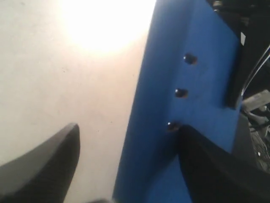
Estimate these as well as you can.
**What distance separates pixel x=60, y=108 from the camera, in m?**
0.206 m

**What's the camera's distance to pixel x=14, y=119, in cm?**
17.7 cm

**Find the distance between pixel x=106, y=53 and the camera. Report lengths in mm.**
295 mm

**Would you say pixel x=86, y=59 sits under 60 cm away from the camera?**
yes

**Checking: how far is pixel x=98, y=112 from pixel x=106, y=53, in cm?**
10.1 cm

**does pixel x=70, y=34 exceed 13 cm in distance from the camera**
yes

